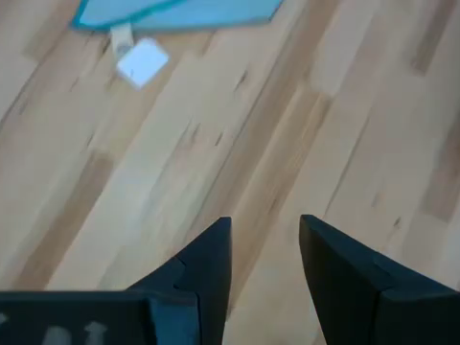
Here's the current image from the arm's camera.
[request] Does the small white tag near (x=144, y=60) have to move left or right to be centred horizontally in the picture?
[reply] Right
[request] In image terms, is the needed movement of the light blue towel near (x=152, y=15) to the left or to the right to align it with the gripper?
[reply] Right
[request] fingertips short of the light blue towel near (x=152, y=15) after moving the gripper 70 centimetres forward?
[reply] No
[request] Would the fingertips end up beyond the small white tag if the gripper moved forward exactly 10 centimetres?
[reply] No
